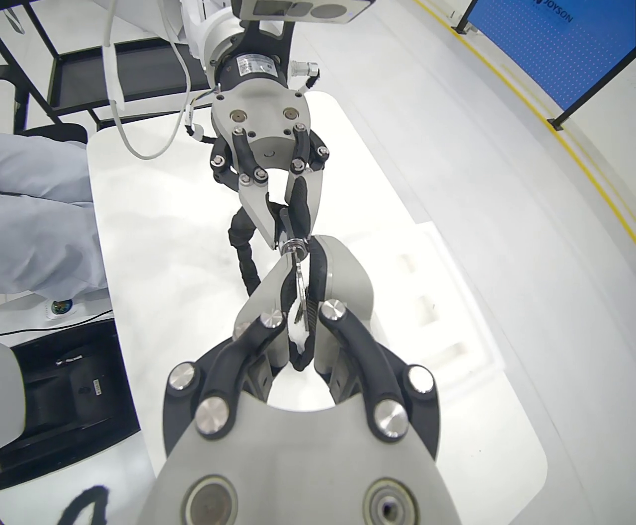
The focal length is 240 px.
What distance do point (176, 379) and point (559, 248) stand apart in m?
2.128

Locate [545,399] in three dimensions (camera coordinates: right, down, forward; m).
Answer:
(1.137, 0.712, 1.031)

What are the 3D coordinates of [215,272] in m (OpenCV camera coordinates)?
(-0.170, 0.036, 0.425)

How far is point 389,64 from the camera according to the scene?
1856 mm

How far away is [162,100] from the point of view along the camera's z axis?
1288 mm

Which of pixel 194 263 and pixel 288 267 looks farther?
pixel 194 263

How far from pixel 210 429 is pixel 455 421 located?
0.508 m

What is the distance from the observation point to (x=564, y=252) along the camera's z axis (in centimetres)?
141.0

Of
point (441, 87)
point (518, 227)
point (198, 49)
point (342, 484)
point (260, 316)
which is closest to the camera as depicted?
point (342, 484)

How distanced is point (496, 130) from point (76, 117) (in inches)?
110.28

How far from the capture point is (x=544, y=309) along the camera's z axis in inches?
48.02

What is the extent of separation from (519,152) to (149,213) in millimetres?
2400

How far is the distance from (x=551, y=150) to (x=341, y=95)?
1.839 m

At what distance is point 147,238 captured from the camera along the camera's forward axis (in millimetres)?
426

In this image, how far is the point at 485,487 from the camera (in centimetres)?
36.1

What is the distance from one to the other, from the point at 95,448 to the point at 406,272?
79.0 cm

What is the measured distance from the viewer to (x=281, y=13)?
10.8 cm

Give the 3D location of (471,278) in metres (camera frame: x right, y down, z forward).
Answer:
(0.845, 0.138, 1.215)

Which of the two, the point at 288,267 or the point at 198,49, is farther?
the point at 198,49

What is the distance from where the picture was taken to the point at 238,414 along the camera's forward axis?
62 mm

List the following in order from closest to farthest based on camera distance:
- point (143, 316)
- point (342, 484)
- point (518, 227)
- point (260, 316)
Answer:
point (342, 484), point (260, 316), point (143, 316), point (518, 227)

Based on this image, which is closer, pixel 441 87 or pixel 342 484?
pixel 342 484

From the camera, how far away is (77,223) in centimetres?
50.6
